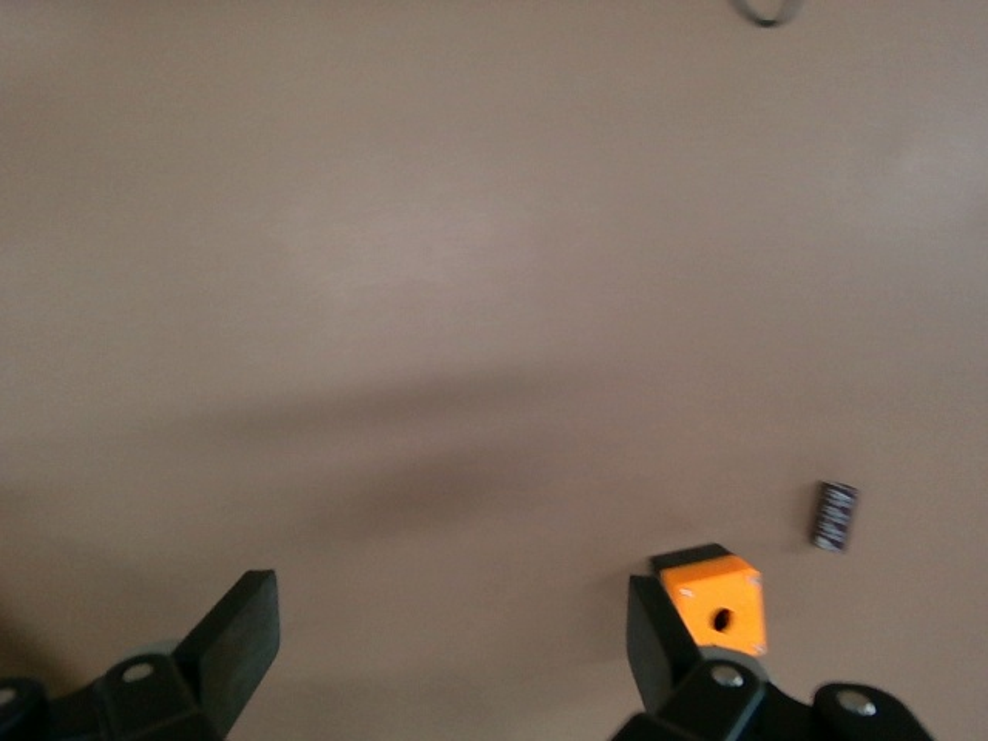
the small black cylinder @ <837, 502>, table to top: 3 centimeters.
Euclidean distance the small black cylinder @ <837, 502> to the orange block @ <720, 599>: 16 centimeters.
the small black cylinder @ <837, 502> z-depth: 56 centimeters.
